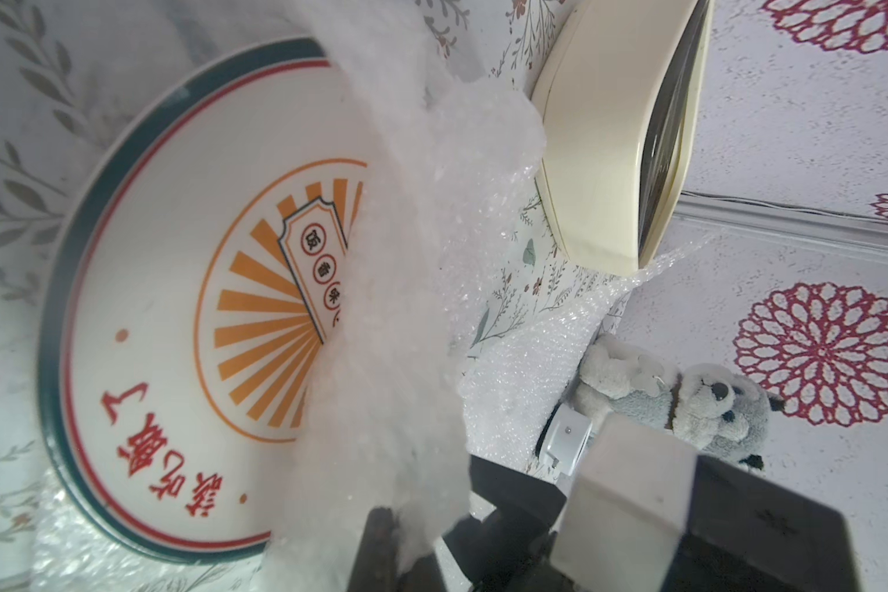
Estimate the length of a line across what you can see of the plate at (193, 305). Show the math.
Actual span ≈ 14.6 cm
Edge pixels: (118, 540), (274, 42)
Apparent span = √((274 − 118)² + (540 − 42)²) = 522 px
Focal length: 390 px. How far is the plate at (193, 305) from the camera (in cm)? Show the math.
Distance = focal length × actual span / apparent span = 390 × 14.6 / 522 = 10.9 cm
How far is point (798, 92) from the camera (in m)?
0.408
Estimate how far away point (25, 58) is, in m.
0.080
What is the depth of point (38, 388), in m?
0.096
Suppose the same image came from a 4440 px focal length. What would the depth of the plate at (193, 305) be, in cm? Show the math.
Distance = focal length × actual span / apparent span = 4440 × 14.6 / 522 = 124.2 cm
